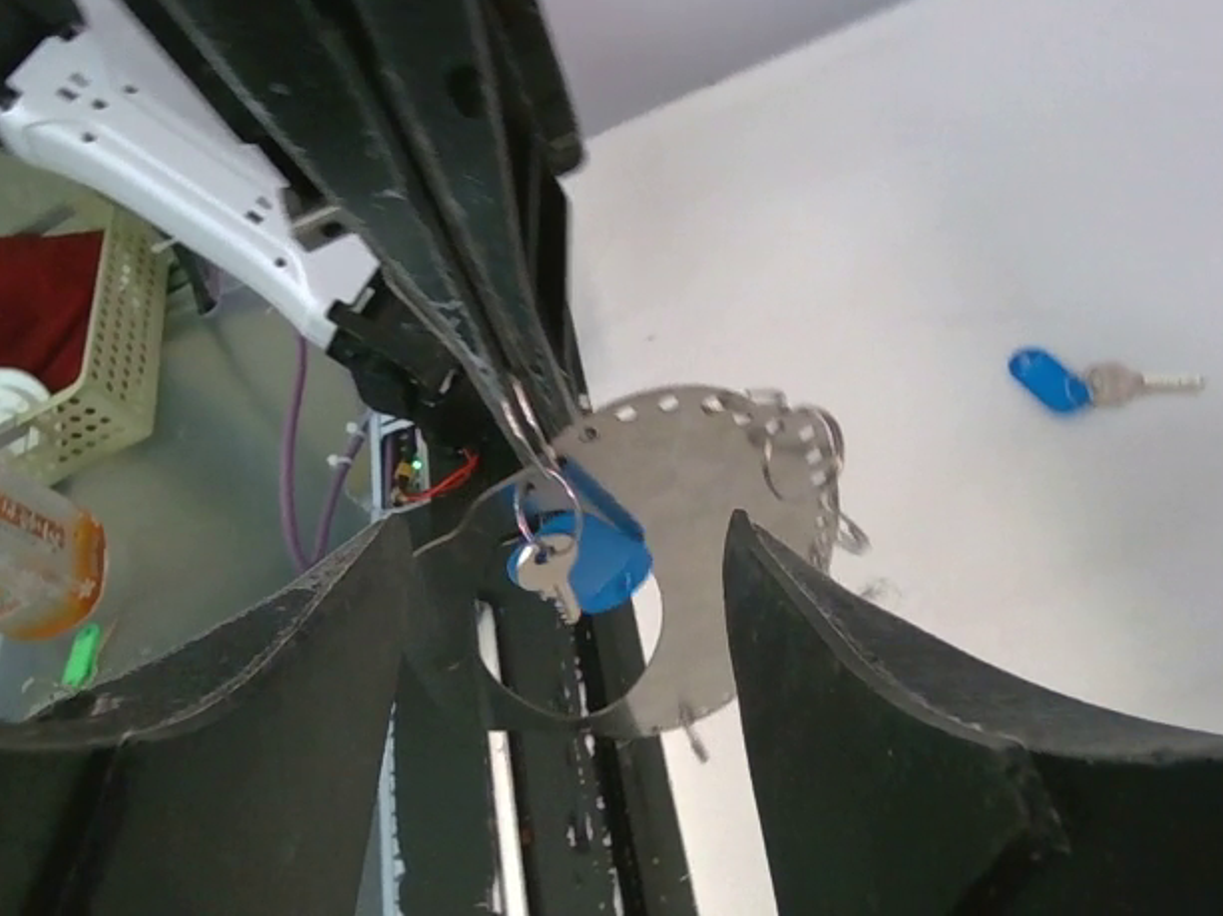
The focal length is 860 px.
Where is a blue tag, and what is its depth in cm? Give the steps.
Pixel: (1040, 372)
Endpoints: (1016, 354), (1082, 408)
Size in pixels = √((1082 − 1016)² + (408 − 354)²) = 85 px
Physical size ≈ 4.5 cm
Depth = focal length × physical size / size in pixels = 860 × 4.5 / 85 = 45.5 cm
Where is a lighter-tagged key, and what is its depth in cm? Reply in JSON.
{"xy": [1116, 382], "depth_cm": 44.9}
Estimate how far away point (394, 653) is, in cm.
13.5
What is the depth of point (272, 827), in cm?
7.8
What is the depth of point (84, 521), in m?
0.647
